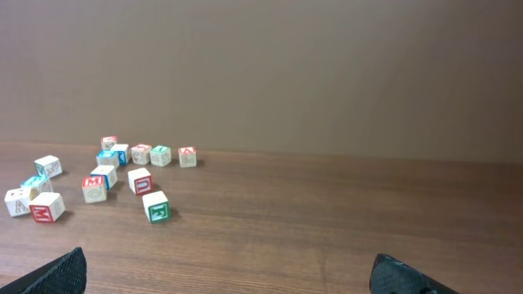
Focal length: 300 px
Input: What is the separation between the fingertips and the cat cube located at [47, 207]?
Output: 40.0 cm.
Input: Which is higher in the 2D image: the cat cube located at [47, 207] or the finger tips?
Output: The cat cube located at [47, 207].
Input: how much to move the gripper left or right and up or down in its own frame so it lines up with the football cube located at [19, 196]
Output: Left 30.2 cm / down 15.1 cm.
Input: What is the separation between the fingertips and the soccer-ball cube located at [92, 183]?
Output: 42.0 cm.
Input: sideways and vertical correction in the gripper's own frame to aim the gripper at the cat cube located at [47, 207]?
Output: Left 25.2 cm / down 15.7 cm.
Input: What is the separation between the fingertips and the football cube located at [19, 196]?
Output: 44.2 cm.
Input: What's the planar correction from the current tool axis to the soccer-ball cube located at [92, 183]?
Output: Left 21.4 cm / down 15.3 cm.
